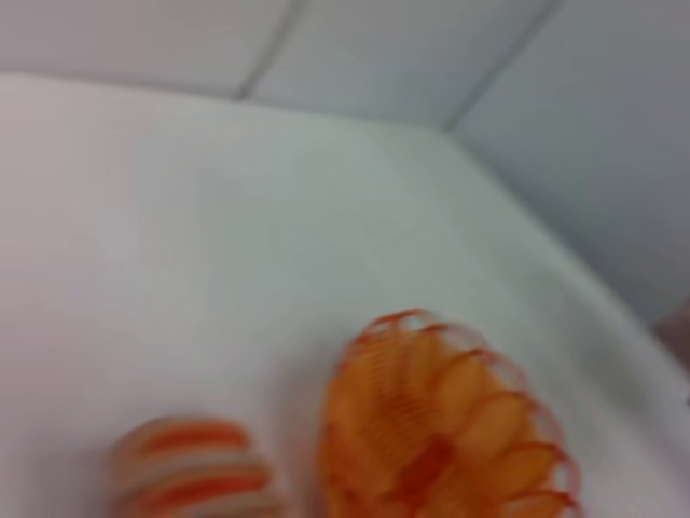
> Give the 3D distance separating the spot at (521, 83) and the spot at (429, 77). Use inches.
That's roughly 6.1 in.
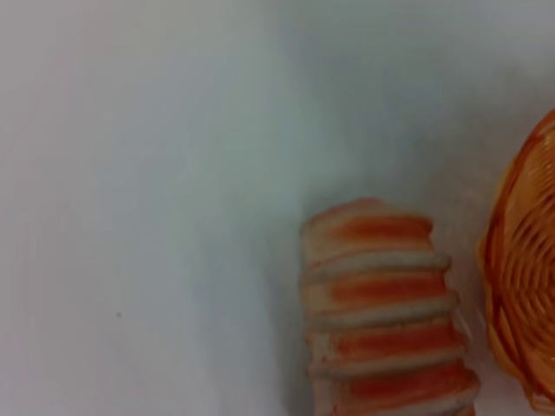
> Give the 3D distance separating the spot at (436, 138) and the spot at (222, 104). Use inches.
That's roughly 4.0 in.
